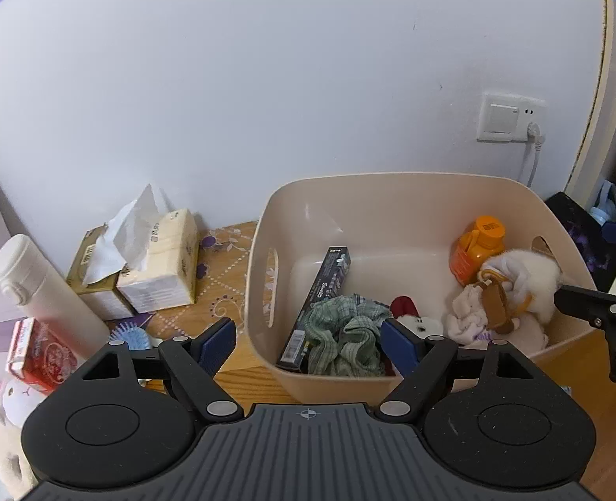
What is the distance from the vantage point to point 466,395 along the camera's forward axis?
6.0 cm

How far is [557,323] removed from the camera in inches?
8.05

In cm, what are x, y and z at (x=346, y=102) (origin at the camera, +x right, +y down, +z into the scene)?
(5.0, -19.5, 35.1)

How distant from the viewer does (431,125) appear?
15.54 inches

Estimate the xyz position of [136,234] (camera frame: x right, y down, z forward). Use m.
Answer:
(-0.199, -0.019, 0.302)

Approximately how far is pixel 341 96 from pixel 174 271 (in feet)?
0.97

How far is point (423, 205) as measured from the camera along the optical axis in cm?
31.8

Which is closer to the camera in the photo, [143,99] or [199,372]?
[199,372]

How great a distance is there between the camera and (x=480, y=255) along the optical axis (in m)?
0.29

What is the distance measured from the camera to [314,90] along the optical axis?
33.2 centimetres

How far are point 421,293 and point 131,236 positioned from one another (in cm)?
34.3

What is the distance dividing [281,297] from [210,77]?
0.27 m

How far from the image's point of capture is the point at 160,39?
0.24 meters

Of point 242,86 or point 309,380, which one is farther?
point 242,86

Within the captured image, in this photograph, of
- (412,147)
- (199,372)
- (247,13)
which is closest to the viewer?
(199,372)

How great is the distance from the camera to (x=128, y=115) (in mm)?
293

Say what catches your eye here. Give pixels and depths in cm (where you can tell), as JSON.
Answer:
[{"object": "blue hairbrush", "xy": [131, 336], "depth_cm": 29.1}, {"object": "wooden table", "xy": [247, 385], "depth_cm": 27.5}, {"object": "long dark box", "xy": [321, 279], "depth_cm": 31.4}, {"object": "crumpled green checked cloth", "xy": [343, 337], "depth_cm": 23.8}, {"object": "beige plastic bin", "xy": [408, 192], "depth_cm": 30.9}, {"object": "white flask", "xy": [43, 290]}]

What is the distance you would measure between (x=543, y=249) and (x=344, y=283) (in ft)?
0.79
